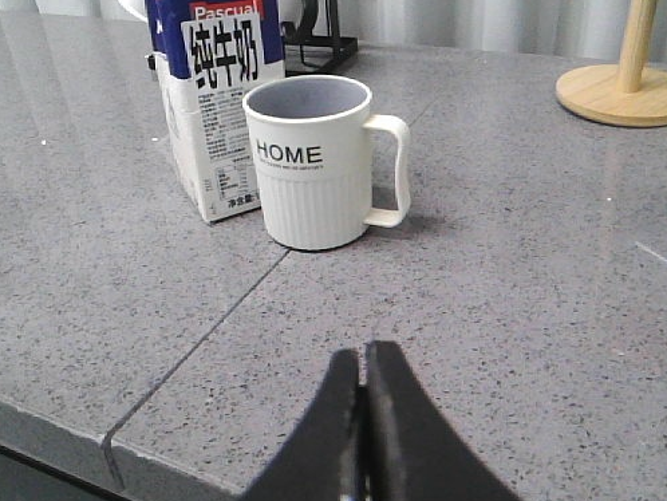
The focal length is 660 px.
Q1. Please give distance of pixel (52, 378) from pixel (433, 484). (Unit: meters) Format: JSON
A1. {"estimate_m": 0.331}

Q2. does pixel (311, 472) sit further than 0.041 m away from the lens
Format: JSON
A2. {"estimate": true}

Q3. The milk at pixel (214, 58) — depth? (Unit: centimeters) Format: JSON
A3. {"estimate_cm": 41.6}

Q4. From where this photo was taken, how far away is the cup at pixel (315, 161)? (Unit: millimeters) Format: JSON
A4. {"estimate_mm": 403}

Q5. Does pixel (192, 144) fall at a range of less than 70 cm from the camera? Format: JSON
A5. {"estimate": true}

